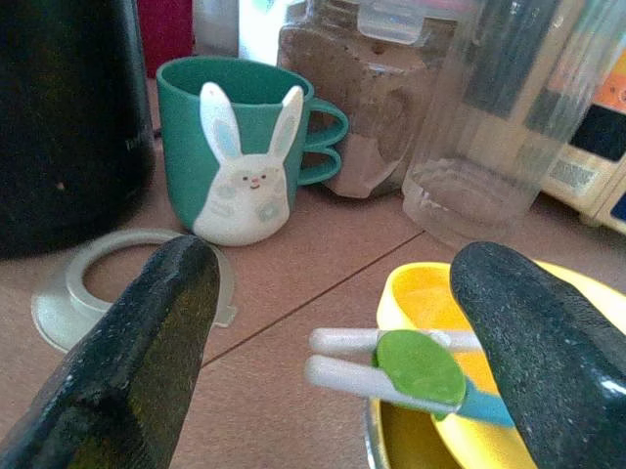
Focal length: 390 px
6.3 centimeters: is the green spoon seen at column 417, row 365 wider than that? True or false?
false
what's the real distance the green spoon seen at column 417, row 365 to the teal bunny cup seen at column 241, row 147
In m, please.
0.130 meters
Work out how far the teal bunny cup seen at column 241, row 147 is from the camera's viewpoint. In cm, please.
19.1 centimeters
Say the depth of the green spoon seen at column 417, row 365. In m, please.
0.111 meters
